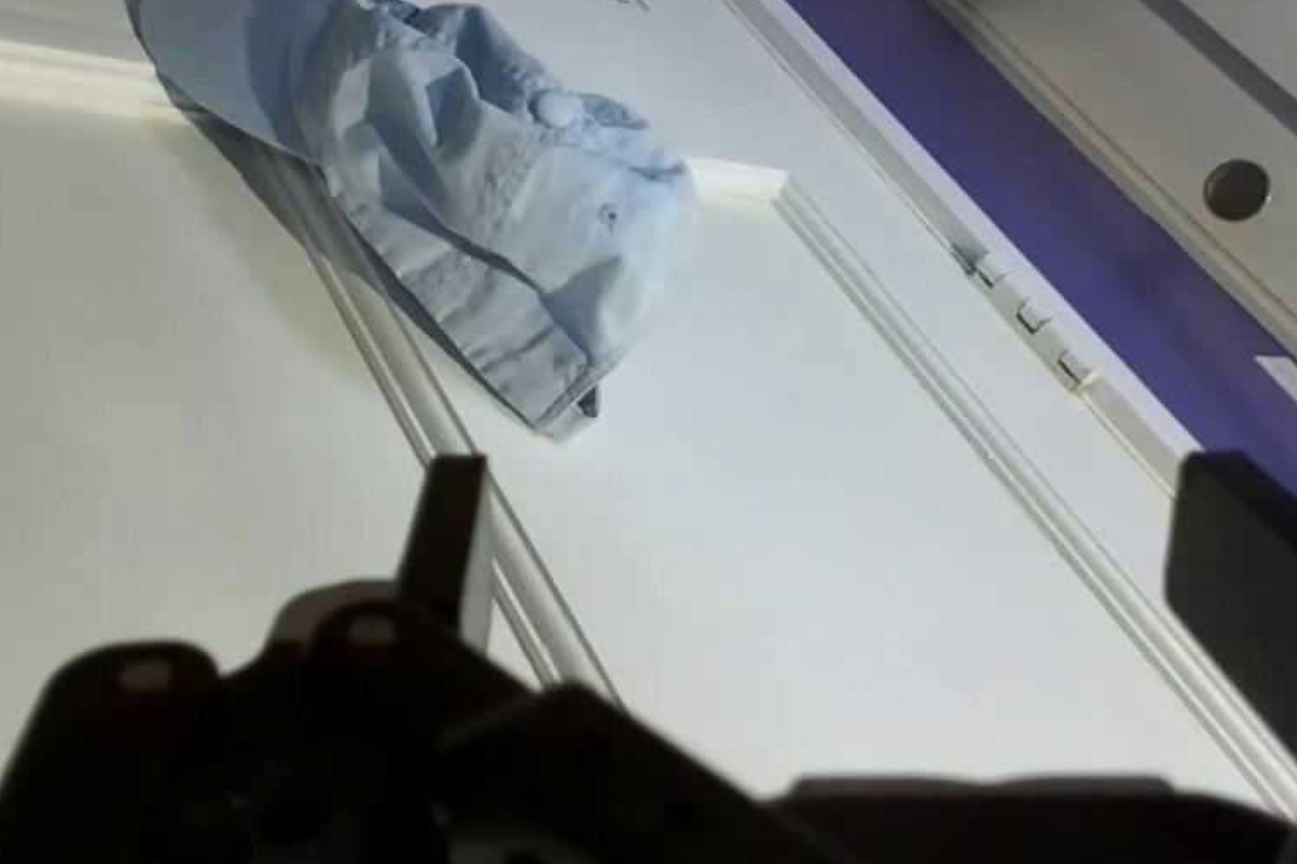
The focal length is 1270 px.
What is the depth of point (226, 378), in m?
0.434
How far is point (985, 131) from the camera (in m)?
1.148
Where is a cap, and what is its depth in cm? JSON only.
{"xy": [495, 194], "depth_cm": 44.2}
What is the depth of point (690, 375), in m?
0.588
